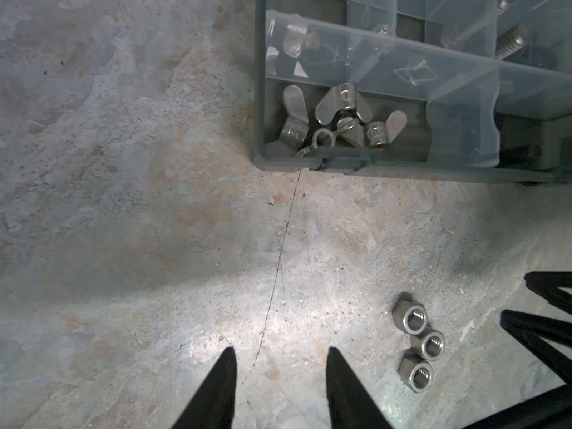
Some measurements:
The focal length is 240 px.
Input: Between the surface at (447,153) and the surface at (356,373), how far is it in millimetres? Return JSON.
Output: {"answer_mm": 179}
Input: Need depth of the surface at (459,242) from the camera. Give it in millimetres. Return JSON.
Output: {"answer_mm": 224}
Input: How far away does the surface at (304,374) sit from the point where this was shot in millimetres? Return JSON.
Output: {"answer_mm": 187}
Input: How far off is the surface at (459,242) from the surface at (304,374) in millimetres? Return JSON.
Output: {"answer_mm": 176}
